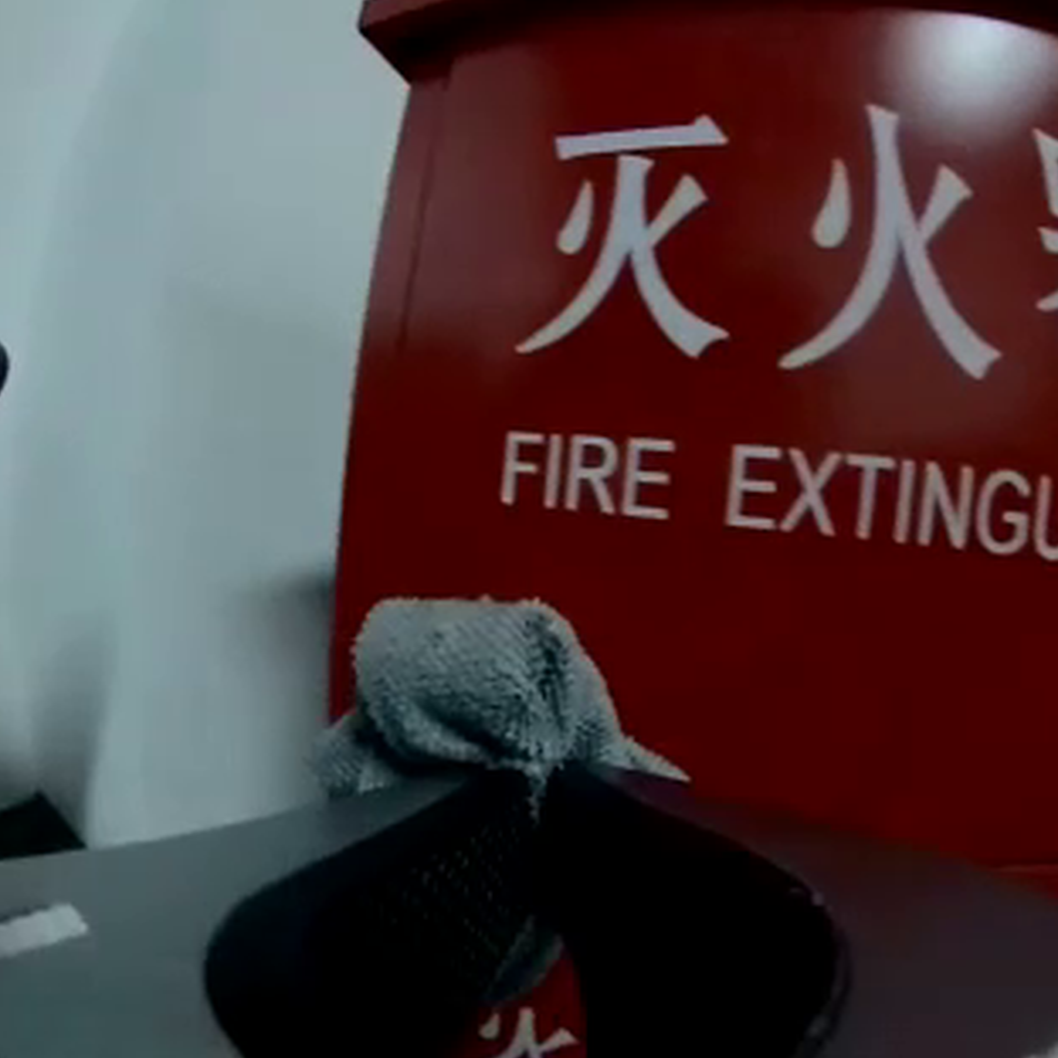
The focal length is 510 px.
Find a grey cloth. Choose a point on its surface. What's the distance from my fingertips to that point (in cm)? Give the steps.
Where the fingertips would meet: pixel (511, 751), depth: about 10.7 cm
Grey cloth: pixel (466, 679), depth: about 9.7 cm
Ahead = object depth - fingertip depth = 9.7 - 10.7 = -1.0 cm
Right of the fingertips: about -0.8 cm
Down from the fingertips: about -2.0 cm
Total distance = sqrt(ahead^2 + right^2 + down^2) = sqrt((-1.0)^2 + (-0.8)^2 + (-2.0)^2) = 2.4 cm
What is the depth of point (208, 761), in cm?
26.5
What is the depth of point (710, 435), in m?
0.106
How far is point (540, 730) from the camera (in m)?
0.097
